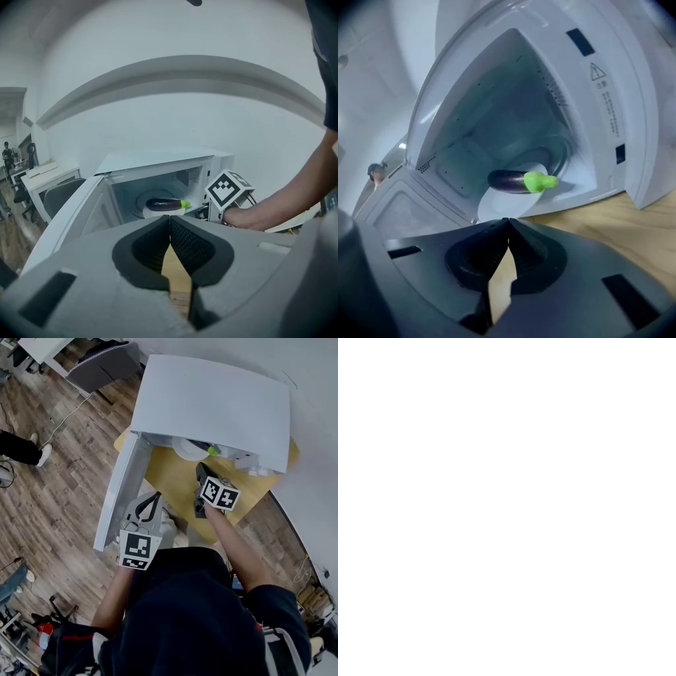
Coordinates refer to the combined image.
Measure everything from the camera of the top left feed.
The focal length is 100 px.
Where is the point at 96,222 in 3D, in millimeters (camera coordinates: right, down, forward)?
(-113, 85, 126)

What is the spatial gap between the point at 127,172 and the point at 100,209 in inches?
3.88

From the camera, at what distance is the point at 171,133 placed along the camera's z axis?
63.5cm

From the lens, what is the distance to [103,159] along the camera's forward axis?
819 millimetres

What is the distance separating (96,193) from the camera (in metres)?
0.15

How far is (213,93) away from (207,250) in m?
0.73

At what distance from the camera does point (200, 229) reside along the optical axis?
72 millimetres

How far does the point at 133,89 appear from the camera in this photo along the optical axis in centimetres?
57.2

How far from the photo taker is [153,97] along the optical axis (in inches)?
22.56

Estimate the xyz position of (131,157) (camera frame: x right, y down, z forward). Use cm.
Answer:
(-12.3, -3.6, 31.6)

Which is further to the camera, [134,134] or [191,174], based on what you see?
[134,134]

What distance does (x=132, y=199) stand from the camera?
439mm

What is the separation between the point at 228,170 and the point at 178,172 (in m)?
0.31

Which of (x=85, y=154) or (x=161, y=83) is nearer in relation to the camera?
(x=161, y=83)

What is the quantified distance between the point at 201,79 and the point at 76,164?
1452mm

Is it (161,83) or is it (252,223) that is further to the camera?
(161,83)

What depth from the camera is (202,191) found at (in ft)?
1.20
